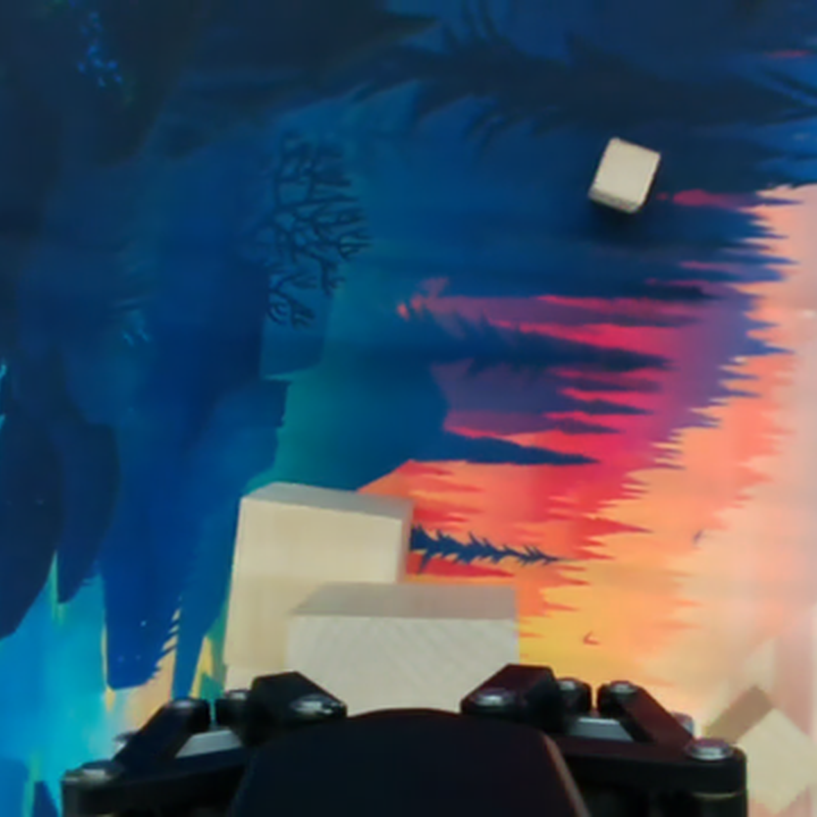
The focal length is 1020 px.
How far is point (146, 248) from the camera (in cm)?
42.7
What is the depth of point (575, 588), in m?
0.423
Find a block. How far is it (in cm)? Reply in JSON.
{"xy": [632, 162], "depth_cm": 39.5}
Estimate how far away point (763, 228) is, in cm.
41.2
